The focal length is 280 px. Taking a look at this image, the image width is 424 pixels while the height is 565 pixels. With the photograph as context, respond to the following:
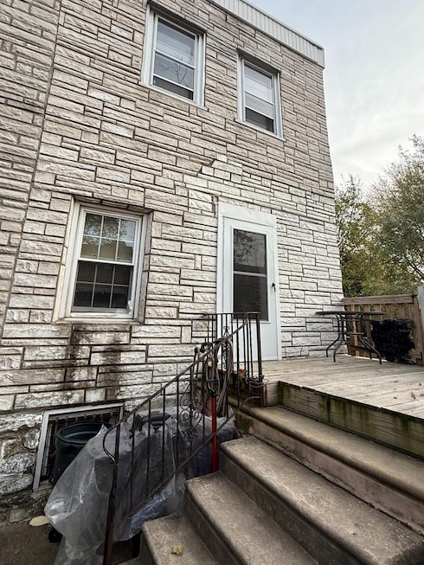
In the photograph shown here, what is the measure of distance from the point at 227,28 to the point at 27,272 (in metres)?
5.21

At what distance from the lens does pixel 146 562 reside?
6.46 ft

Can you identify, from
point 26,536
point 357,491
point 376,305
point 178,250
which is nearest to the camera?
point 357,491

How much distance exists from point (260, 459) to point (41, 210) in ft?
10.1

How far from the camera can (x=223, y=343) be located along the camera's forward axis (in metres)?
2.73

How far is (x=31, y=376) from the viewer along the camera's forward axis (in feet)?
9.12

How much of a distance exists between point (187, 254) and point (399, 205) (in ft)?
31.0

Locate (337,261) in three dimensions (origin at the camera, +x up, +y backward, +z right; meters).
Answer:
(0.42, -5.08, 2.24)

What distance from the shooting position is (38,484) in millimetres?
2806

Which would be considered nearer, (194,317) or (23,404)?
(23,404)

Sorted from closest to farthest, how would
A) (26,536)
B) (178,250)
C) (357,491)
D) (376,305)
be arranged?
(357,491) < (26,536) < (178,250) < (376,305)

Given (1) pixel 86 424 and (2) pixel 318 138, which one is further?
(2) pixel 318 138

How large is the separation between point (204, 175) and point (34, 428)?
11.6 feet

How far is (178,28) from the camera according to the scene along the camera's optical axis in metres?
4.15

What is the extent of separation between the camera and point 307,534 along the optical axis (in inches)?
65.9

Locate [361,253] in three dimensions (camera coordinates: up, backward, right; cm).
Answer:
(138, -1253, 657)

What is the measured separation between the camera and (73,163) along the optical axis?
309 centimetres

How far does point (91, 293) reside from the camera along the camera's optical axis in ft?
10.6

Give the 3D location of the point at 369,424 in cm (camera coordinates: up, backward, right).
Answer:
(-96, -211, 109)

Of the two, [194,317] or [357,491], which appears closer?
[357,491]

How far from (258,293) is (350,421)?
7.28 ft

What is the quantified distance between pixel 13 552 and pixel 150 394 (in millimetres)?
1487

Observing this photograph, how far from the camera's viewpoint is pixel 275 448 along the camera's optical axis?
2.44 meters
